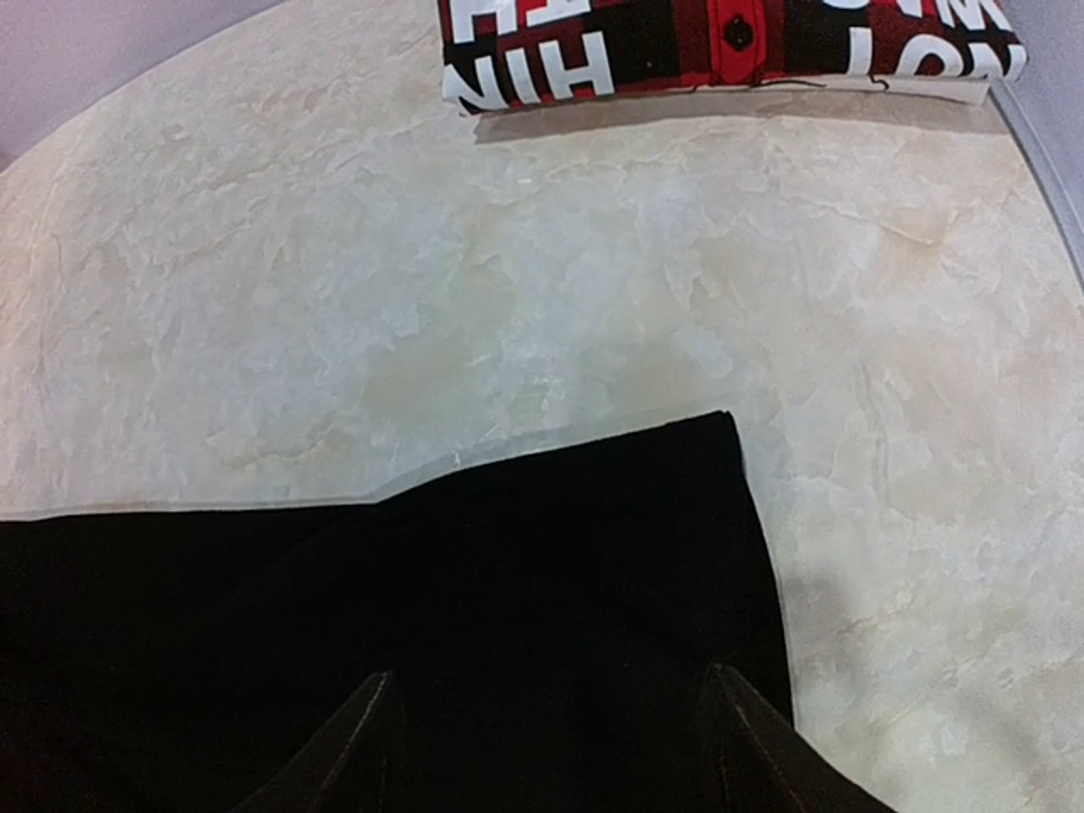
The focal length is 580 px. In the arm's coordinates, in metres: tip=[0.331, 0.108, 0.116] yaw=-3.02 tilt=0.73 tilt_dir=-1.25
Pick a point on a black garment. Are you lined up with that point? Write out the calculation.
Black garment: pixel (547, 600)
Where the gripper would land if it went straight down: (602, 635)
Gap right in the picture ≈ -0.020 m
Gap up in the picture ≈ 0.013 m
Picture right, in the arm's axes = (cos(yaw), sin(yaw)) = (cos(-3.02), sin(-3.02)) = (-0.993, -0.121)
Picture up, in the arm's axes = (-sin(yaw), cos(yaw)) = (0.121, -0.993)
Move = gap right · picture right + gap up · picture up = -0.020 · (-0.993, -0.121) + 0.013 · (0.121, -0.993) = (0.021, -0.010) m
Target = tip + move = (0.331, 0.108) + (0.021, -0.010) = (0.352, 0.098) m
Distance to move = √(0.021² + (-0.010)²) = 0.023 m
Lined up (within 0.02 m)? 0.023 ≥ 0.02, so no
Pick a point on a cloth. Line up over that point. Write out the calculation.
Cloth: pixel (514, 51)
Where the gripper would land if it went straight down: (602, 635)
Gap right in the picture ≈ -0.020 m
Gap up in the picture ≈ 0.227 m
Picture right, in the arm's axes = (cos(yaw), sin(yaw)) = (cos(-3.02), sin(-3.02)) = (-0.993, -0.121)
Picture up, in the arm's axes = (-sin(yaw), cos(yaw)) = (0.121, -0.993)
Move = gap right · picture right + gap up · picture up = -0.020 · (-0.993, -0.121) + 0.227 · (0.121, -0.993) = (0.047, -0.223) m
Target = tip + move = (0.331, 0.108) + (0.047, -0.223) = (0.378, -0.115) m
Distance to move = √(0.047² + (-0.223)²) = 0.228 m
Lined up before moving (within 0.02 m)? 0.228 ≥ 0.02, so no
